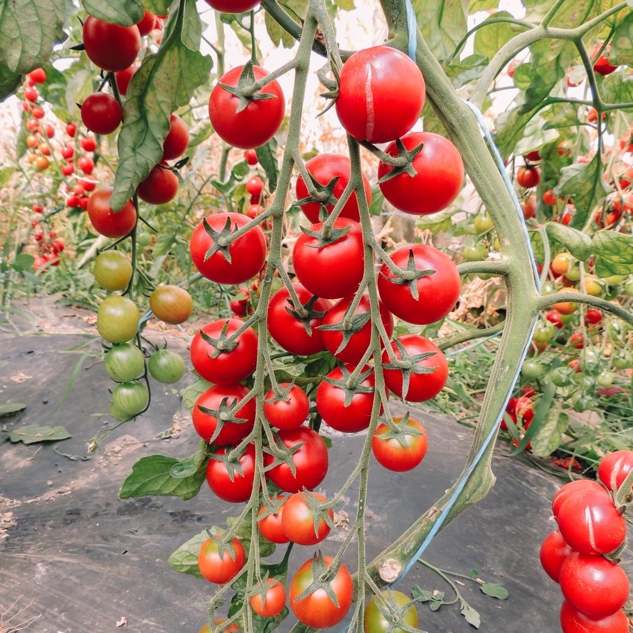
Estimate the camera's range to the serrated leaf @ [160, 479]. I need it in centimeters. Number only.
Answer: 26.4
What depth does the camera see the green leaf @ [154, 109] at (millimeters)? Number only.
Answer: 267
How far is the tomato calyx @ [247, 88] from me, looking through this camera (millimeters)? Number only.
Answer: 200
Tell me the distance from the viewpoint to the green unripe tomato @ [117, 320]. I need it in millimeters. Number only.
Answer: 297
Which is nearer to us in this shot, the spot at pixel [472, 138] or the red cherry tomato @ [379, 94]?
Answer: red cherry tomato @ [379, 94]
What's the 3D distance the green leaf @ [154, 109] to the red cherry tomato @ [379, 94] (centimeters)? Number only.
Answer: 12.4
